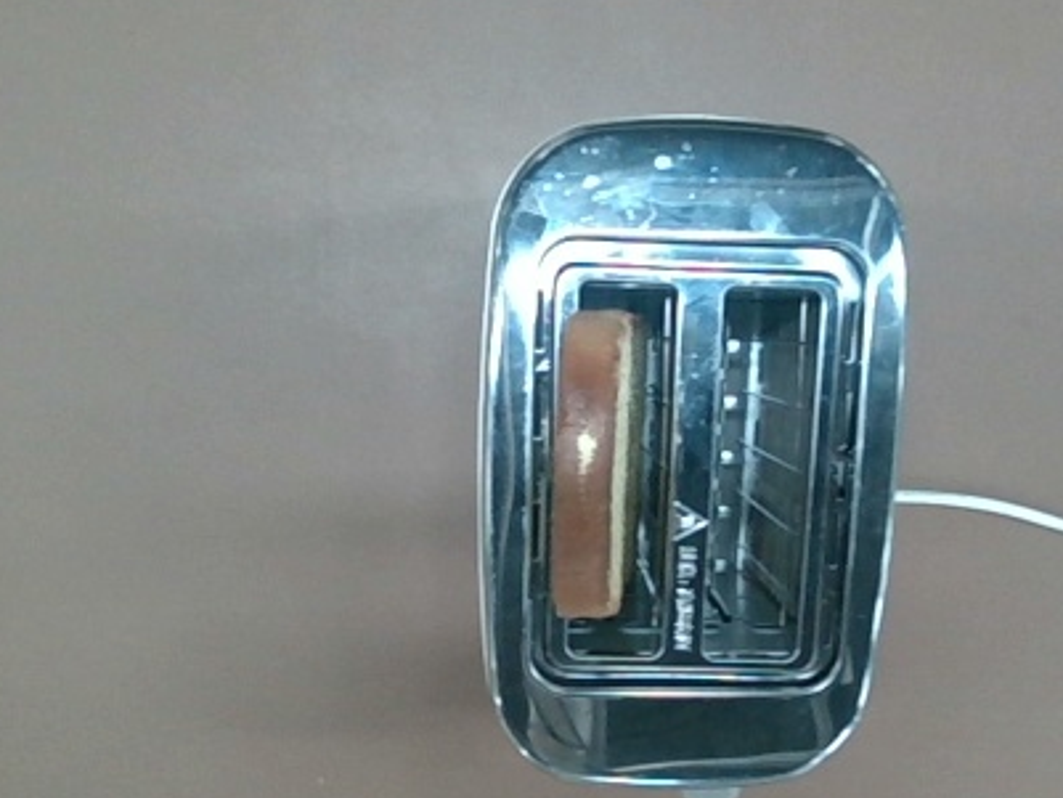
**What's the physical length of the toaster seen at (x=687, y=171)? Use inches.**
9.7 in

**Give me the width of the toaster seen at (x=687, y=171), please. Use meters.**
0.153 m

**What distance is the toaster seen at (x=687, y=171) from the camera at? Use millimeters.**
359 mm

